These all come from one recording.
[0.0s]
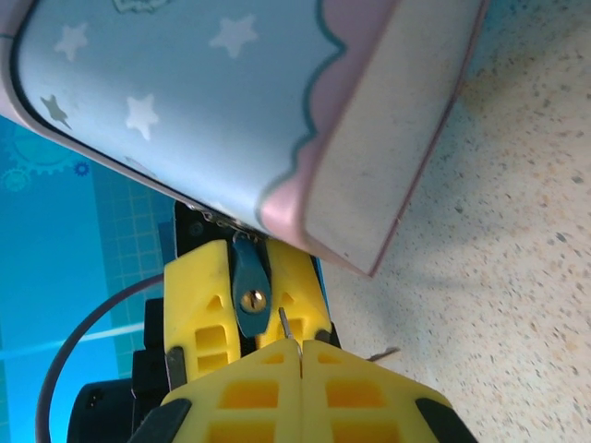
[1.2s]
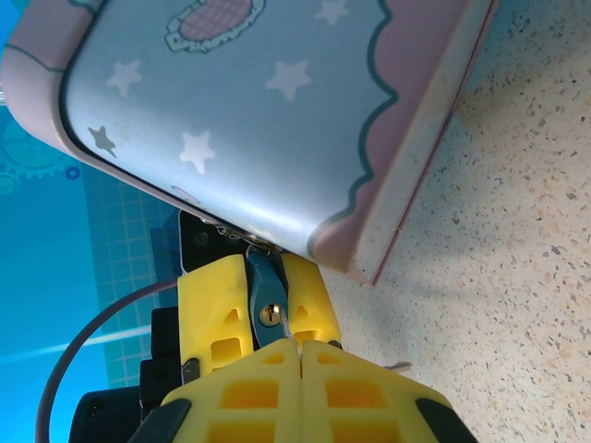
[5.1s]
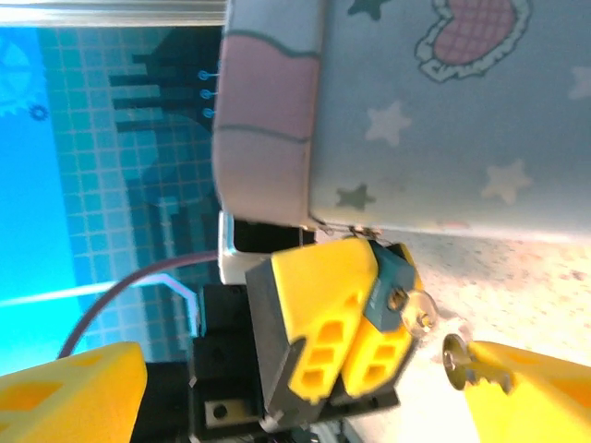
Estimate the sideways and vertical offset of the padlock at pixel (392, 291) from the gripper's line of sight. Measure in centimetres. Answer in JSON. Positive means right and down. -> {"right_cm": 2.9, "down_cm": -0.3}
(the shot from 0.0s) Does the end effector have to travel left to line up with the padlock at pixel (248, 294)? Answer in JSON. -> {"value": true}
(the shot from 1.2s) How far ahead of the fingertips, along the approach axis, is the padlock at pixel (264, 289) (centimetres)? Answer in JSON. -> {"value_cm": 2.4}
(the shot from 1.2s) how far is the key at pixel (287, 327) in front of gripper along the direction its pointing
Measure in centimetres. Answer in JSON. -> {"value_cm": 2.2}
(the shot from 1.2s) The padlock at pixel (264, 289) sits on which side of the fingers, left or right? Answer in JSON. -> {"value": "left"}
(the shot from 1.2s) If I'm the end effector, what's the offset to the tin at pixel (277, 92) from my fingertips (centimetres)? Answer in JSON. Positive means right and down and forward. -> {"right_cm": -0.4, "down_cm": -6.6, "forward_cm": -1.1}
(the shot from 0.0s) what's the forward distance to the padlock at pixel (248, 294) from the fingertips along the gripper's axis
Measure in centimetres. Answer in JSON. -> {"value_cm": 2.1}
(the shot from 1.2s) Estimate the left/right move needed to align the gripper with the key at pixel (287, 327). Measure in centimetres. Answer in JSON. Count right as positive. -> {"right_cm": -0.4}
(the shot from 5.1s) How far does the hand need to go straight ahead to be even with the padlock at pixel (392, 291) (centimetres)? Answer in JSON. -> {"value_cm": 2.5}
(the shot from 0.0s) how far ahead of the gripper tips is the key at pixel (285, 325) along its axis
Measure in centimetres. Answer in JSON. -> {"value_cm": 2.8}
